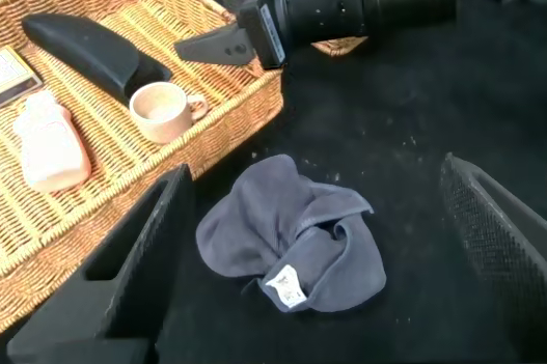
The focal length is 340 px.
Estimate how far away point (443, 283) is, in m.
0.302
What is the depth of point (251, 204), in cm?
27.0
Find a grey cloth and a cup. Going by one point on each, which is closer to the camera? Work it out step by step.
Grey cloth: at (285, 232), depth ≈ 26.4 cm
Cup: at (161, 103), depth ≈ 34.9 cm
Comparison: 26.4 < 34.9
Closer to the camera: grey cloth
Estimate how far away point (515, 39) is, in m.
0.452
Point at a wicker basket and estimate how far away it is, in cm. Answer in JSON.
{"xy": [3, 266], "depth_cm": 23.8}
